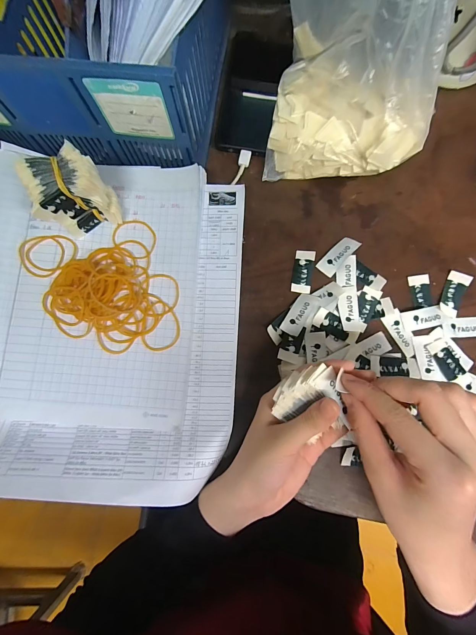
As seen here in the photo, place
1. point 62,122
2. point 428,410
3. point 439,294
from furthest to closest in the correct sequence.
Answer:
point 439,294 > point 62,122 > point 428,410

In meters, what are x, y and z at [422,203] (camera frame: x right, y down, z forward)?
(0.203, -0.125, 0.317)

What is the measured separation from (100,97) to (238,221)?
148mm

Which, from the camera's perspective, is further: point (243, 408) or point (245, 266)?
point (245, 266)

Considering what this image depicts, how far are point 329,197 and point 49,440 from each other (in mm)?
367

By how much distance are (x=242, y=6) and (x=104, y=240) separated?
16.40 inches

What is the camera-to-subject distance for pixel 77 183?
0.224 meters

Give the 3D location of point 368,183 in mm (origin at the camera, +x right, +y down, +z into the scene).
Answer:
(146, -149, 320)

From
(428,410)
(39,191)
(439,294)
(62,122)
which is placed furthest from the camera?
(439,294)

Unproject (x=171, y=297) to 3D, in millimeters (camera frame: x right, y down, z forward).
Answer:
(-65, -20, 281)

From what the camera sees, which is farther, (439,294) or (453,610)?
(439,294)

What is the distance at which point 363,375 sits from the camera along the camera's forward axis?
0.218 meters

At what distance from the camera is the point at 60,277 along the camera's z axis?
0.893 ft

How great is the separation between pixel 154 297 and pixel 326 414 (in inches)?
7.29

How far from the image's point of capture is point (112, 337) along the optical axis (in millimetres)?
271

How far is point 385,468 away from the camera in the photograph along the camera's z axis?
190 millimetres

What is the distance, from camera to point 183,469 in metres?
0.244

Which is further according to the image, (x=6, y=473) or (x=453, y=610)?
(x=6, y=473)

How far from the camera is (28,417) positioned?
0.856 ft

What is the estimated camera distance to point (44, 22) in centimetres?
26.8

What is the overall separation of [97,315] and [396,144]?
1.091ft

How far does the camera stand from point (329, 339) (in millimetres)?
290

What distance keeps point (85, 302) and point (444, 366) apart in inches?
13.56
